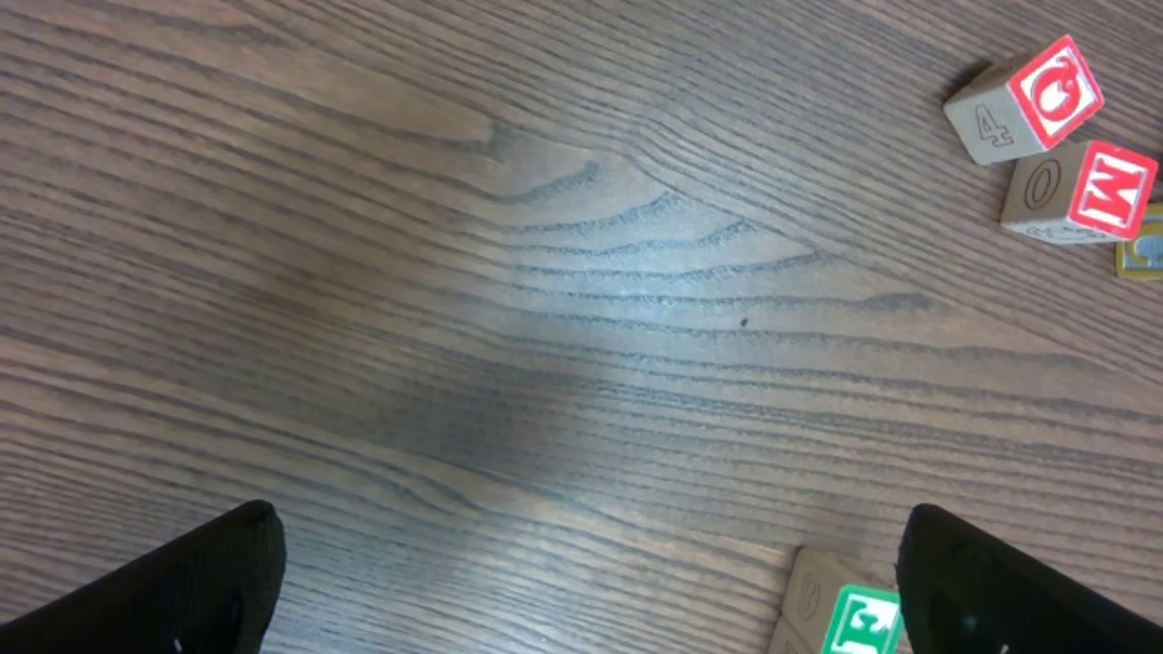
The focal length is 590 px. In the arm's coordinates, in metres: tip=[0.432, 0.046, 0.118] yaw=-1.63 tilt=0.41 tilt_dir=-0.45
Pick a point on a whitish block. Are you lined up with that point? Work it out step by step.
Whitish block: at (1031, 99)
Spot straight below the gripper: (526, 393)
Error right in the picture ≈ 0.175 m
Error up in the picture ≈ 0.107 m
Picture right, in the arm's axes = (cos(yaw), sin(yaw)) = (cos(-1.63), sin(-1.63)) = (-0.059, -0.998)
Picture up, in the arm's axes = (-sin(yaw), cos(yaw)) = (0.998, -0.059)
Move = error right × picture right + error up × picture up = 0.175 × (-0.059, -0.998) + 0.107 × (0.998, -0.059) = (0.096, -0.181) m
New position = tip + move = (0.432, 0.046) + (0.096, -0.181) = (0.528, -0.135) m
Distance to move = √(0.096² + (-0.181)²) = 0.205 m
Lined up (within 0.02 m)? 0.205 ≥ 0.02, so no
